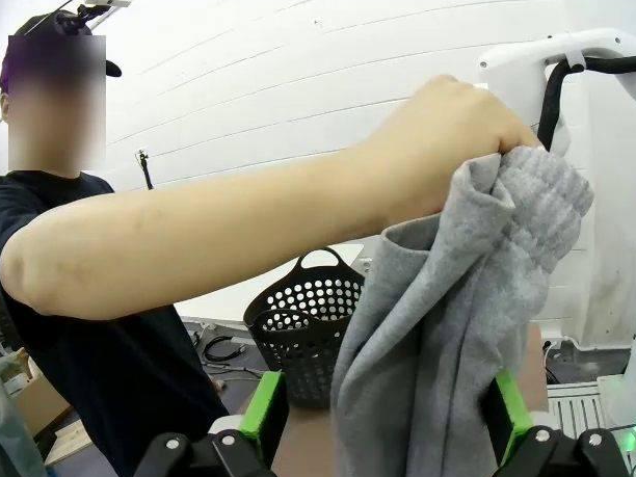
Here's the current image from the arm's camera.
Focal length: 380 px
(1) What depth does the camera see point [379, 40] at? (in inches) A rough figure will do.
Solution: Point [379, 40] sits about 61 in away.
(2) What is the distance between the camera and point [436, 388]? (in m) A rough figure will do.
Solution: Its depth is about 0.12 m.
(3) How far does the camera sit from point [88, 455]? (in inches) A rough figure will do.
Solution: It's 64 in away.
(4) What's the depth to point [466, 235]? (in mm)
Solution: Close to 107 mm.
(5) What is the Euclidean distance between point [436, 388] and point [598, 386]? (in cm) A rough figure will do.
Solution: approx 86 cm
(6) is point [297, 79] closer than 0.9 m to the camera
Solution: nope
